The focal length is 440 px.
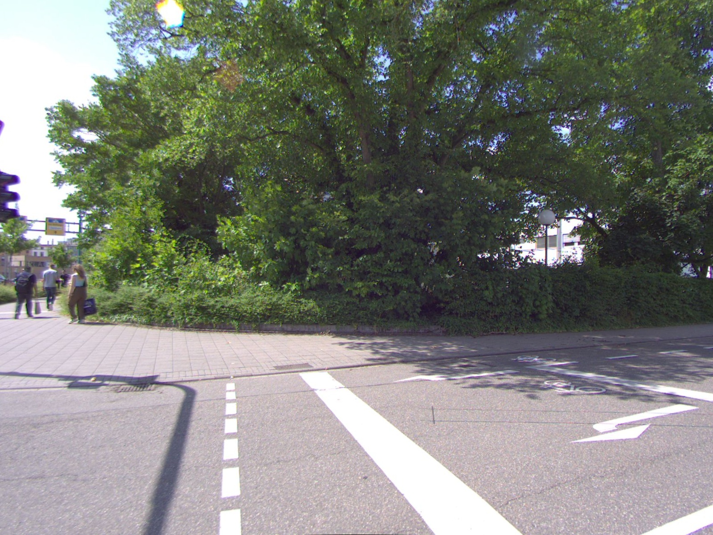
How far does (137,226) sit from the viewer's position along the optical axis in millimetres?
15871

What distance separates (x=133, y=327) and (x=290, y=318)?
4.69 metres

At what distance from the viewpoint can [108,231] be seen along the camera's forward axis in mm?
15147

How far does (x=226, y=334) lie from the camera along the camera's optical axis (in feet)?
38.5

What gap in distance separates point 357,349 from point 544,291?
6975 mm

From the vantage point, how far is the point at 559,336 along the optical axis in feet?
42.1

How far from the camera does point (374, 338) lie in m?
11.7

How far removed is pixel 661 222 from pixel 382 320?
13622 mm

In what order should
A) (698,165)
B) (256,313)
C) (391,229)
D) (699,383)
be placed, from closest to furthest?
1. (699,383)
2. (256,313)
3. (391,229)
4. (698,165)

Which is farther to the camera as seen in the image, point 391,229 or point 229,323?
point 391,229

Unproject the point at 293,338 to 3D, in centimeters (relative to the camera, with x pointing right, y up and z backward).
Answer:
(-165, -178, -1147)

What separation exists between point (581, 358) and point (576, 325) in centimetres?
590

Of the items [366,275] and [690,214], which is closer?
[366,275]

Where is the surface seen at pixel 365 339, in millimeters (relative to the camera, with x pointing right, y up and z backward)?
(241, -1793, -11372)

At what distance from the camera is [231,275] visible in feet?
48.7

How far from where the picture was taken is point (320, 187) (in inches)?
665

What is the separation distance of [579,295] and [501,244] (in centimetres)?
342

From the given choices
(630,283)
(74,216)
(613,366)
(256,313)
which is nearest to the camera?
(613,366)

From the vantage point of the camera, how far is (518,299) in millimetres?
13606

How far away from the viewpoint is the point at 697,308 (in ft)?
60.3

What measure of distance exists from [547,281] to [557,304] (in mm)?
962

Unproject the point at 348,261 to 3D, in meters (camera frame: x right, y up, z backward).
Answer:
(-0.27, 0.20, -14.85)

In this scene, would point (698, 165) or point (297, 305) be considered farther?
point (698, 165)
